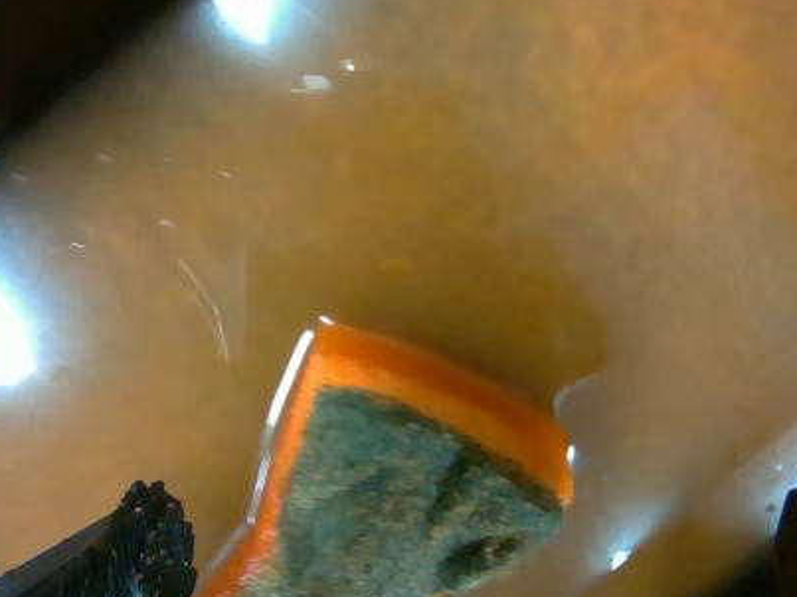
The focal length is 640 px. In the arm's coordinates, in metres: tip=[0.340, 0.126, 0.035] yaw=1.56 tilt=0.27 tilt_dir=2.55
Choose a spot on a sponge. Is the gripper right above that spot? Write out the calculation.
Sponge: pixel (416, 495)
Where the gripper would land: (463, 478)
Gap right in the image ~ -0.008 m
Gap up in the image ~ -0.003 m
Image right, in the arm's axes = (cos(yaw), sin(yaw)) = (cos(1.56), sin(1.56)) = (0.011, 1.000)
Image up, in the arm's axes = (-sin(yaw), cos(yaw)) = (-1.000, 0.011)
Move = gap right * image right + gap up * image up = -0.008 * (0.011, 1.000) + (-0.003) * (-1.000, 0.011) = (0.003, -0.008) m
New position = tip + move = (0.340, 0.126) + (0.003, -0.008) = (0.343, 0.118) m
Distance to move = sqrt(0.003**2 + (-0.008)**2) = 0.009 m
Lined up (within 0.02 m)? 0.009 < 0.02, so yes
